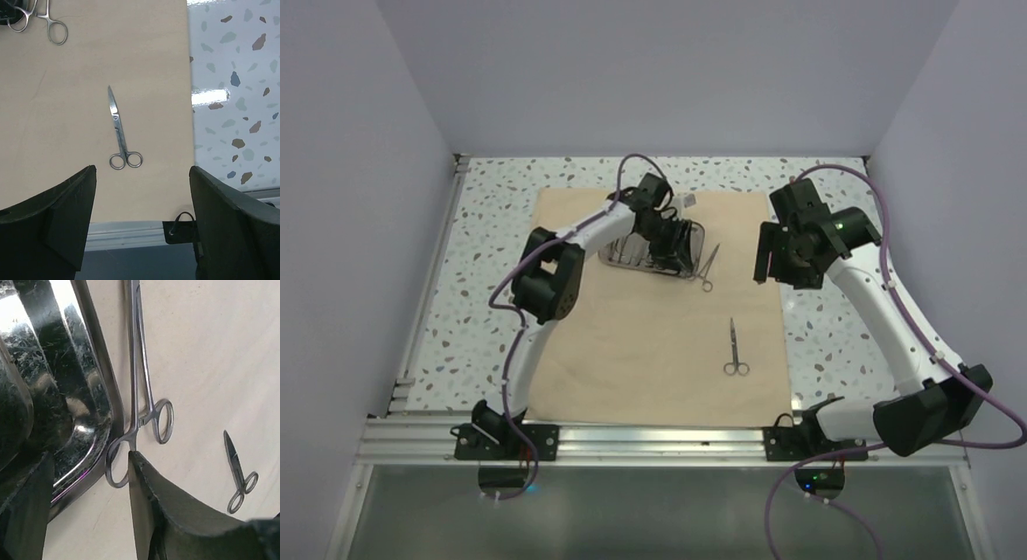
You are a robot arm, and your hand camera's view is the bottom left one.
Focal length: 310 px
[INFO] the forceps seen at (136,329) approach depth from the gripper tips (cm): 5.1
[INFO] fingertip-to-steel tray seen at (88,379) lateral offset (cm): left: 0.1
[INFO] the forceps seen at (136,329) sideways correction (cm): right: 2.3
[INFO] fingertips to the steel tray seen at (88,379) along approach axis (cm): 2.5
